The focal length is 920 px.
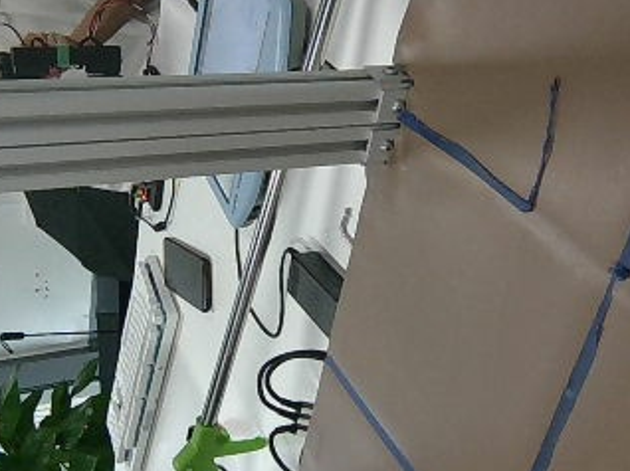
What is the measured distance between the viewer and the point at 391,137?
0.647 meters

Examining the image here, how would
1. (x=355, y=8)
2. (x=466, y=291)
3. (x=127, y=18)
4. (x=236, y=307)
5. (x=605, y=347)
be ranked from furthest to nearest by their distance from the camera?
(x=127, y=18) > (x=236, y=307) > (x=355, y=8) > (x=466, y=291) > (x=605, y=347)

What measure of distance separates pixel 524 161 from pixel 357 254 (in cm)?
20.7

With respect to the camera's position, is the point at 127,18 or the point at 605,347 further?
the point at 127,18

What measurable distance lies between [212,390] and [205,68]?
37.3cm

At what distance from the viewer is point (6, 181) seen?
0.530 m

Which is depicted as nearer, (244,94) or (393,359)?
(244,94)

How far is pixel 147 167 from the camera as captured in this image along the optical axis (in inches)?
22.37

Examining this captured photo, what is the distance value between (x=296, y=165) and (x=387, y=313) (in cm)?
15.1

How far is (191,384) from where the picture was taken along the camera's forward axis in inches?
51.64

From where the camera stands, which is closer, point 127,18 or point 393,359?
point 393,359

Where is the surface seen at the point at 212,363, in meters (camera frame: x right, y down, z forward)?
(-0.136, 0.171, 1.226)

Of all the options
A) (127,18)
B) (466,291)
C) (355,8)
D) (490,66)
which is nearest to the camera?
(490,66)

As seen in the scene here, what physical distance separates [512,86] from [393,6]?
25.6cm

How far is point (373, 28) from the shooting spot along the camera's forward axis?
2.673 ft

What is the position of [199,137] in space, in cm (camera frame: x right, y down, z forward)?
(-7.3, -6.2, 57.6)

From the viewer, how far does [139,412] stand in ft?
4.843

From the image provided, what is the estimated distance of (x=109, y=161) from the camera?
55.5 centimetres

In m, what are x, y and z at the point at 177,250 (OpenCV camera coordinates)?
(-0.193, 0.021, 1.281)

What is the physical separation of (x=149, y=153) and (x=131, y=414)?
1026 mm

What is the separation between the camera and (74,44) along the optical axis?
1.244m

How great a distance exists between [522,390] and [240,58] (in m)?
0.535

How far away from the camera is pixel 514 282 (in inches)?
22.61
